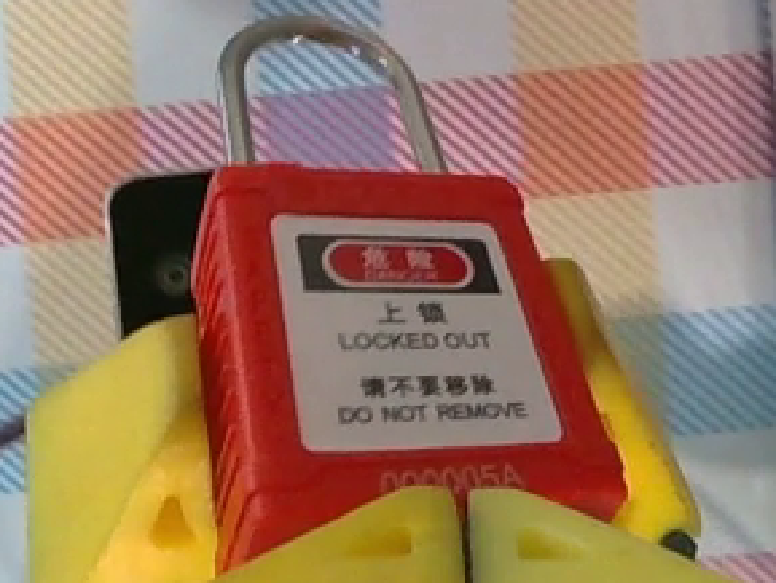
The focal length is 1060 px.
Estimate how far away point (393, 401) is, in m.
0.102
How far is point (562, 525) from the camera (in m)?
0.081
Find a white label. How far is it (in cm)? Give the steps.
Pixel: (414, 353)
Opposite edges: (287, 335), (526, 325)
Size in pixels = √((526 − 287)² + (335 − 325)²) = 239 px
True size ≈ 2.6 cm
Distance from the camera = focal length × true size / size in pixels = 1060 × 2.6 / 239 = 11.5 cm
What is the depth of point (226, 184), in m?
0.118
